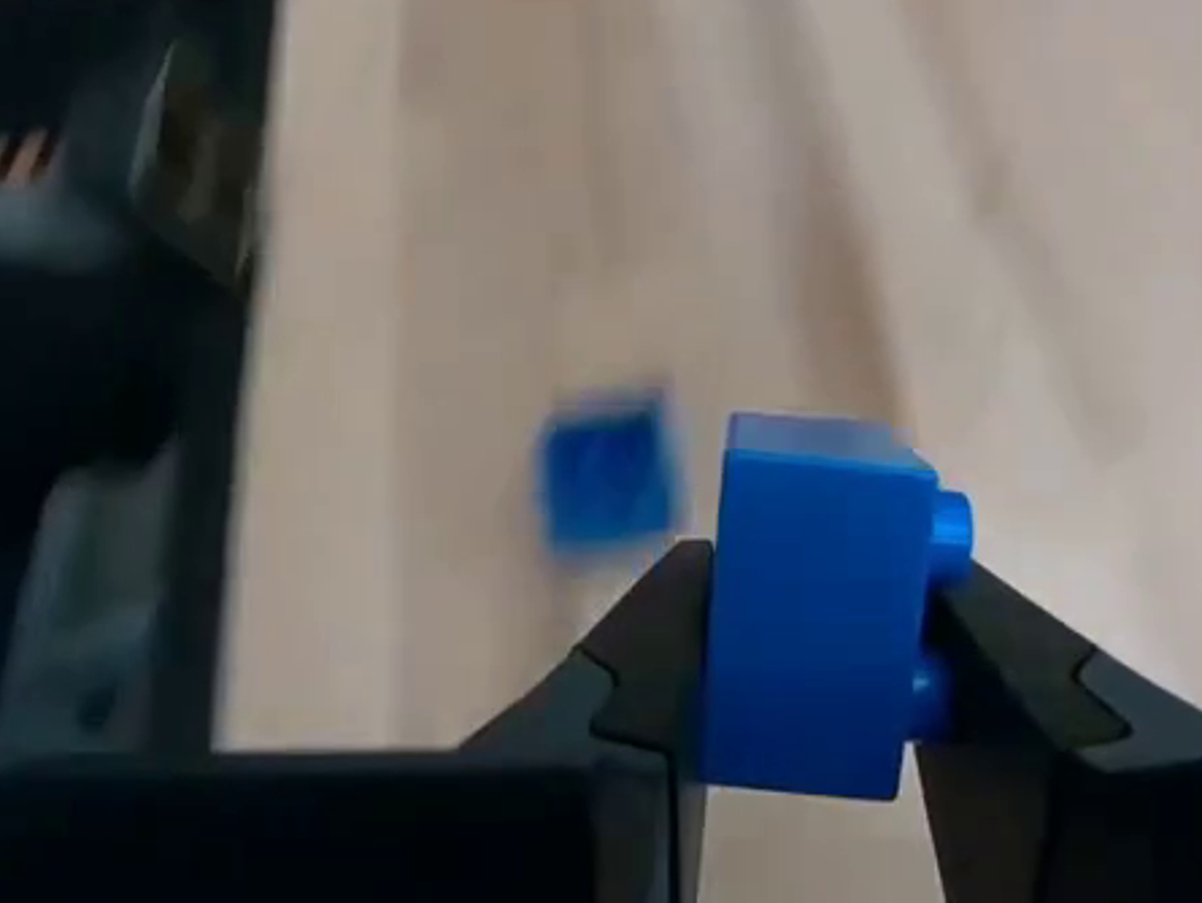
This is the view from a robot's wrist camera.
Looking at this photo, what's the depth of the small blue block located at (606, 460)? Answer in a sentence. The estimated depth of the small blue block located at (606, 460) from the camera is 218 millimetres.
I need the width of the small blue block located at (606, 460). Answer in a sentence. The small blue block located at (606, 460) measures 32 millimetres across.
